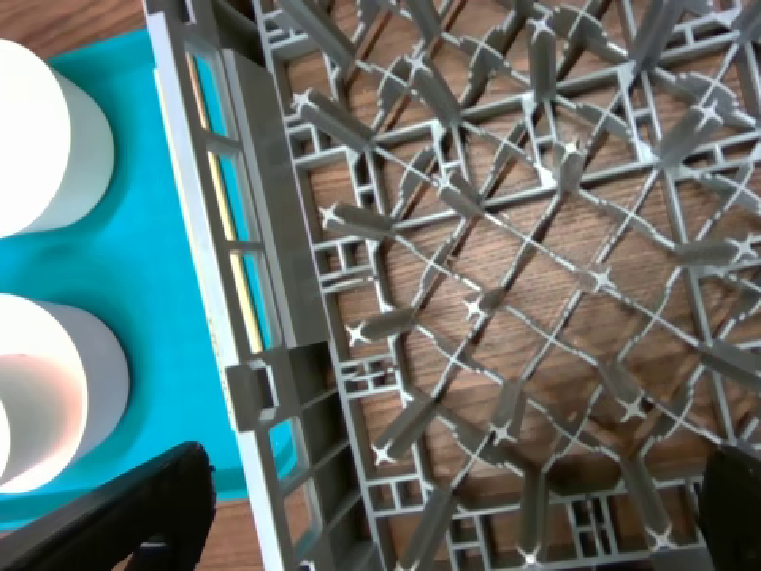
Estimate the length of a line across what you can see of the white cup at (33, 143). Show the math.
Physical size ≈ 10.4 cm
Opposite edges: (33, 53), (33, 230)
Apparent size = 230 - 53 = 177 px
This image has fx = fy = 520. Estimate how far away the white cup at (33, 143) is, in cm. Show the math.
Depth = focal length · physical size / apparent size = 520 · 10.4 / 177 = 30.6 cm
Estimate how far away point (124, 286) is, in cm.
34.5
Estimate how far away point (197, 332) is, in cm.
33.5
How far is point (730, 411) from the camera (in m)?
0.27
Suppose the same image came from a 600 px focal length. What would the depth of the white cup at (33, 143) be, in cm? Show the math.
Depth = focal length · physical size / apparent size = 600 · 10.4 / 177 = 35.3 cm
